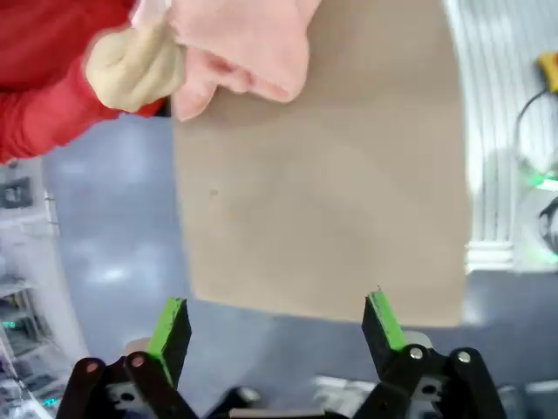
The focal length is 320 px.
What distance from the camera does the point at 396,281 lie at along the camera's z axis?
1.764 ft

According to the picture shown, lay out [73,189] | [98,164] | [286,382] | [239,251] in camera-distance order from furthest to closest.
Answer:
[73,189], [98,164], [286,382], [239,251]

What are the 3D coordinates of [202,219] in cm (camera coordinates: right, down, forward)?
(-16.8, 1.1, 69.2)

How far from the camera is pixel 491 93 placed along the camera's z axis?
1.715 feet

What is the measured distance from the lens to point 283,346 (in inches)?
68.75

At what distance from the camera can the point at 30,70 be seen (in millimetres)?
393

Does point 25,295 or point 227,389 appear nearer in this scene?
point 227,389

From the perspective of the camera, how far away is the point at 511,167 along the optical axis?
0.531 meters

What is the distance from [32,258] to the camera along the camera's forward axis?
3068 millimetres

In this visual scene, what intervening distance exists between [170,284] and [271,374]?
0.903m

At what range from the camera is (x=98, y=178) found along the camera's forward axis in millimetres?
2230

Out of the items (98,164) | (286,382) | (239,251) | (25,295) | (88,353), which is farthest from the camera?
(25,295)

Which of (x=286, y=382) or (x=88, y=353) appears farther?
(x=88, y=353)

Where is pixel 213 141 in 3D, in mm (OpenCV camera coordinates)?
(-137, -153, 646)

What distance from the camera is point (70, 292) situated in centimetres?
279.3

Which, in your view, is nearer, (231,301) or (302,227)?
(302,227)

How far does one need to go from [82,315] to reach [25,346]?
2.131 metres

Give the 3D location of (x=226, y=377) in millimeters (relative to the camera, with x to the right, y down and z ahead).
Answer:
(-365, 1144, 2003)

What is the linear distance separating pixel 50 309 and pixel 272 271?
3.913m

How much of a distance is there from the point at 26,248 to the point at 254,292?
3.999m

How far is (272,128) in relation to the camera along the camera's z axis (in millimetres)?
588

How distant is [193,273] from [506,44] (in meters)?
0.900

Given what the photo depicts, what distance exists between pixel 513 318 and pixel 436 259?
3.865ft
